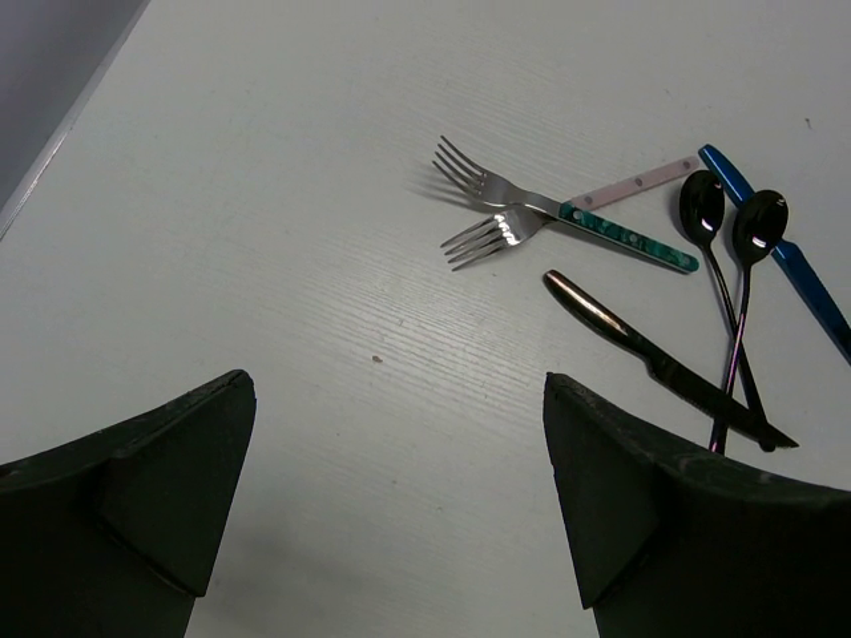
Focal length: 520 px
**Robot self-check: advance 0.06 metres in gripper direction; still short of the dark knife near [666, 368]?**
yes

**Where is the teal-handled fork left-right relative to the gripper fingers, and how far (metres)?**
right: 0.054 metres

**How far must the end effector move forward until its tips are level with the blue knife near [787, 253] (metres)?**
roughly 0.213 metres

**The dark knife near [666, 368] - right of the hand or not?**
yes

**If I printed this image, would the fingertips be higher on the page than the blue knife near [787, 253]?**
no

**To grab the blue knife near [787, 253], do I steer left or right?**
right

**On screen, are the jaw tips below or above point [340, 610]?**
above

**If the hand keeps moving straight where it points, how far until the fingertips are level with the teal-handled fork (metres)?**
roughly 0.230 metres

